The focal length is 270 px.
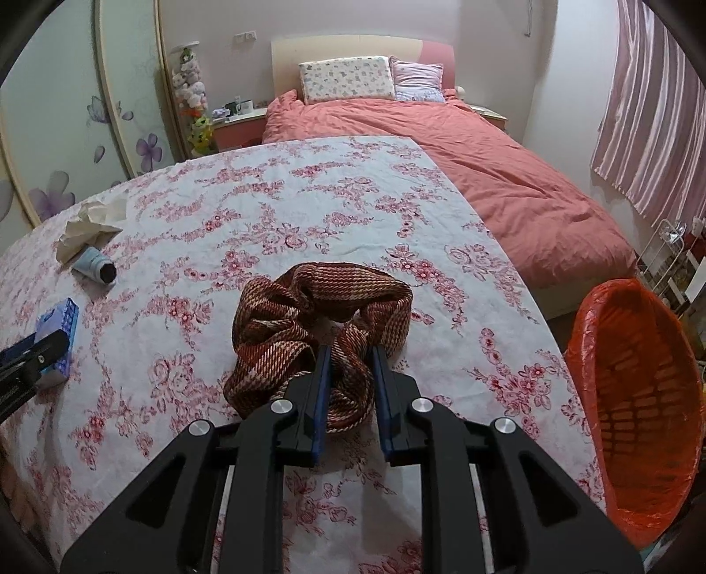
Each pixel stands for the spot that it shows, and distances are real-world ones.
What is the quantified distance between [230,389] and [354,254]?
0.404 feet

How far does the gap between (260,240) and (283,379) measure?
0.131m

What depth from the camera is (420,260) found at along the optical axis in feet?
0.611

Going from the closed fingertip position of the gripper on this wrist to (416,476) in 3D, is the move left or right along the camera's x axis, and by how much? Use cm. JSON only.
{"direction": "right", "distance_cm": 2.7}

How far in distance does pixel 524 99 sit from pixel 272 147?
3095 mm

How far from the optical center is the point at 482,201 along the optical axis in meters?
0.717

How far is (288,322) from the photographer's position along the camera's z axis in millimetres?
115

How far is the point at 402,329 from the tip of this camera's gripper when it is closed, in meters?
0.028

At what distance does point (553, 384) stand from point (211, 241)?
266 millimetres

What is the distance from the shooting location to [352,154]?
309 mm

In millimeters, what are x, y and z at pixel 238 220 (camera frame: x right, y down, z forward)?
(-99, -57, 217)

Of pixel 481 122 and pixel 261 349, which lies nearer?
pixel 261 349

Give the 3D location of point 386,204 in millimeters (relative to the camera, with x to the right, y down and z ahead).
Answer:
(30, -73, 233)

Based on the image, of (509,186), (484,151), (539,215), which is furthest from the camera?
(484,151)

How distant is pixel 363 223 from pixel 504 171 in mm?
1002

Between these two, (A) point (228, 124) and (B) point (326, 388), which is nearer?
(B) point (326, 388)

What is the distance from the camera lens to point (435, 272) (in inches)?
7.06

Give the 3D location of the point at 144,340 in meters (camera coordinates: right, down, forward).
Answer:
(-0.137, 0.035, 0.139)

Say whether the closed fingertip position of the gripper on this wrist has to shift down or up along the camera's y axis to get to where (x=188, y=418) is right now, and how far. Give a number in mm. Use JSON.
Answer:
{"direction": "down", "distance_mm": 32}

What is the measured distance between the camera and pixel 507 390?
123mm

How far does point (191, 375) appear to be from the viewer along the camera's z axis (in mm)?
127

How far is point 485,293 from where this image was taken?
0.547ft

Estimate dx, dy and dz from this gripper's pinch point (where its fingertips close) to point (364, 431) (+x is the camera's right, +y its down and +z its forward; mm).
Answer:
(4, 30, -16)

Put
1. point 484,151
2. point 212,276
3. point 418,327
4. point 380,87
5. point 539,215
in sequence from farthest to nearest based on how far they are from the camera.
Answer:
point 380,87 > point 484,151 > point 539,215 > point 212,276 > point 418,327

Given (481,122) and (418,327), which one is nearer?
(418,327)

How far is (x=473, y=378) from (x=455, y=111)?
196.9 cm

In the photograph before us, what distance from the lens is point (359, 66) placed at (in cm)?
150.5
